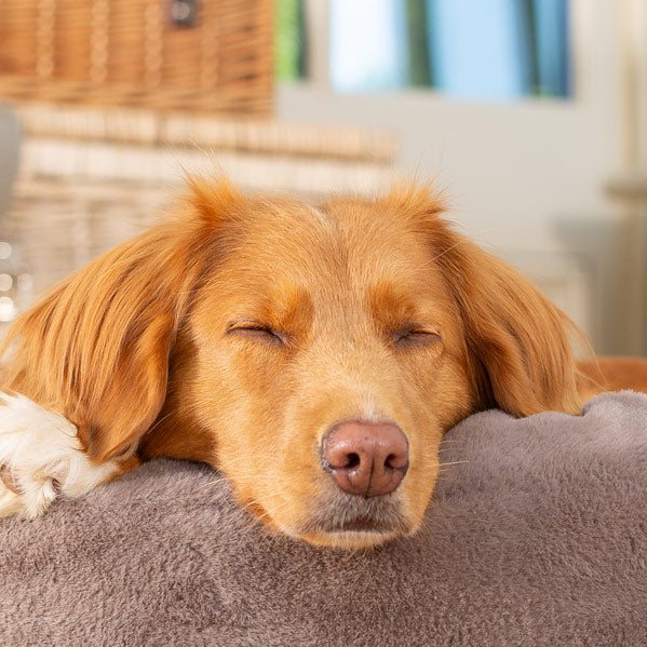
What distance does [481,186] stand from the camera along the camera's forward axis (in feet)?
11.5

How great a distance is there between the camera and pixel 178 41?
278 cm

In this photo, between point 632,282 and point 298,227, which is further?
point 632,282

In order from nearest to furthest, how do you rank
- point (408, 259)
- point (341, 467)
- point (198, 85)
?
1. point (341, 467)
2. point (408, 259)
3. point (198, 85)

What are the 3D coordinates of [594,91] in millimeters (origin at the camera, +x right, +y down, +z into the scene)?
(572, -489, 3653)

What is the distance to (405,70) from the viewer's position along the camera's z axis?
11.6ft

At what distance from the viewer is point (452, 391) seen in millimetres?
1662

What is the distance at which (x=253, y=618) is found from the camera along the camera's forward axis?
1.37 meters

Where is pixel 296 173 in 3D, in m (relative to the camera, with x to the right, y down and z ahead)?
(-0.04, -0.23, 2.69)

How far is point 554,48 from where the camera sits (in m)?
3.69

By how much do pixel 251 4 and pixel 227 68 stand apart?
113mm

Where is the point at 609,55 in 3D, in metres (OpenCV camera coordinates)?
(0.61, -0.57, 3.67)

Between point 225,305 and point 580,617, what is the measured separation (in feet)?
1.48

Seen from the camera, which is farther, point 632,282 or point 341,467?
point 632,282

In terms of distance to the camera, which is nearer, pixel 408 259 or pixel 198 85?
pixel 408 259

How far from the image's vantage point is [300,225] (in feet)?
5.56

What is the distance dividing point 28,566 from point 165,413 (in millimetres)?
266

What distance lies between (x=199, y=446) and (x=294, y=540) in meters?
0.25

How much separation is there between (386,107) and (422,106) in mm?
77

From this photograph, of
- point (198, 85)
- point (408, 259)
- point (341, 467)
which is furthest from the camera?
point (198, 85)

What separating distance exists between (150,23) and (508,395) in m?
1.29

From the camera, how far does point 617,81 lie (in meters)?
3.67

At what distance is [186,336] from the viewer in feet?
5.40
